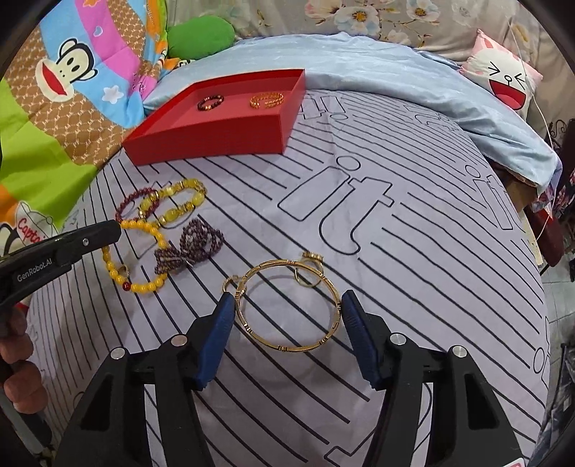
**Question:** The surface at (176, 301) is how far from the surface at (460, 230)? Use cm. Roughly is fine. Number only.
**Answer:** 25

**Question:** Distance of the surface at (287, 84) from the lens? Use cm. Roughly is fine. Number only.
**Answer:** 35

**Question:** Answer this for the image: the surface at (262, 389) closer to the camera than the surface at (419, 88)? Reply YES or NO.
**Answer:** YES

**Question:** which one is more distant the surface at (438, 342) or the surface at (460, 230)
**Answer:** surface at (460, 230)

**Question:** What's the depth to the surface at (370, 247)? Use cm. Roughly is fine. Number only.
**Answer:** 16

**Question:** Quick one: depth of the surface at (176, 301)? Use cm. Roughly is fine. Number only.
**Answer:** 15

